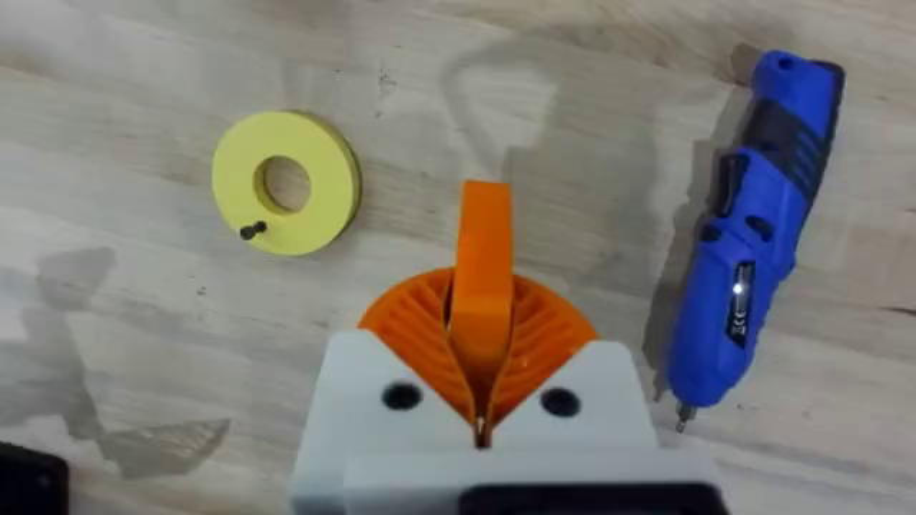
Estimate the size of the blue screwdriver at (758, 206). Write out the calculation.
Real size ~ 21.6 cm
Edge pixels: (689, 419), (806, 60)
Apparent size = sqrt((806 - 689)**2 + (419 - 60)**2) = 378 px
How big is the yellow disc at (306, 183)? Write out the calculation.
Real size ~ 9.2 cm
Edge pixels: (212, 183), (359, 183)
Apparent size = 359 - 212 = 147 px
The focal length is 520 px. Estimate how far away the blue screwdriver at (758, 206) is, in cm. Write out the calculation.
Distance from the camera = focal length * real size / apparent size = 520 * 21.6 / 378 = 29.7 cm
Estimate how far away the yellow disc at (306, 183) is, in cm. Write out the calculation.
Distance from the camera = focal length * real size / apparent size = 520 * 9.2 / 147 = 32.5 cm
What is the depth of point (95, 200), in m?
0.347
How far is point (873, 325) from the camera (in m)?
0.333
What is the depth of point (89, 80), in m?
0.325
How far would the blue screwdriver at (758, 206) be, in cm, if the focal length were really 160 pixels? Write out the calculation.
Distance from the camera = focal length * real size / apparent size = 160 * 21.6 / 378 = 9.1 cm
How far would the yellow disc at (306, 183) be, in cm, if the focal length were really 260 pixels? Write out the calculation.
Distance from the camera = focal length * real size / apparent size = 260 * 9.2 / 147 = 16.3 cm
